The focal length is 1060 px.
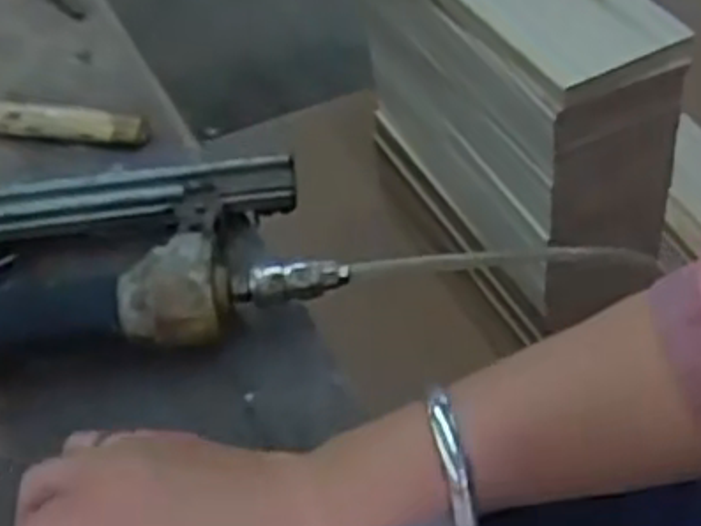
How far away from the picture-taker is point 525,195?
0.703 m

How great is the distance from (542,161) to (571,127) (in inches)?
1.30

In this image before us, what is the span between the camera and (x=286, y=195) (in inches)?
24.00

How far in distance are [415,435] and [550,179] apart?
279 mm

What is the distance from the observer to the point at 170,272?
52.9 cm

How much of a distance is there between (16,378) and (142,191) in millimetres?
121

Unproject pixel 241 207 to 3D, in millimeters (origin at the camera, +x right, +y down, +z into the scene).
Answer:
(-59, -31, 606)

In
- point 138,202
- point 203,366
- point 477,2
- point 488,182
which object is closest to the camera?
point 203,366

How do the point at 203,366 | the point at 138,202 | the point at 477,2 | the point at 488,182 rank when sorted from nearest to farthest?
the point at 203,366 → the point at 138,202 → the point at 477,2 → the point at 488,182

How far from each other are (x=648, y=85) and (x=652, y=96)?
0.038 ft

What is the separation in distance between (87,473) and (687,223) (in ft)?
2.059

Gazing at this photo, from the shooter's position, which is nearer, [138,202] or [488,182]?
[138,202]

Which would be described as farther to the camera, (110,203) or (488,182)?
(488,182)

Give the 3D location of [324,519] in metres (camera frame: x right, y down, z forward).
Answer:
(-0.009, 0.099, 0.419)

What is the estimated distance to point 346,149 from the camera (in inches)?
44.30

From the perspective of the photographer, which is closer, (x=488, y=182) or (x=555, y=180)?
(x=555, y=180)

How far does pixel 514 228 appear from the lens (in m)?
0.752

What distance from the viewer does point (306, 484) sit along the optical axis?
0.425m

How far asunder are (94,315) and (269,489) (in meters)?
0.168

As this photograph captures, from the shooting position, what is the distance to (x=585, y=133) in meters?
0.637

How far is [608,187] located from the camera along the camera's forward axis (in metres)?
0.693

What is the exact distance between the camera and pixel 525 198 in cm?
70.8

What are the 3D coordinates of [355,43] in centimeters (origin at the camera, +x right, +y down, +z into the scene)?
(1.1, -34.2, 165.3)
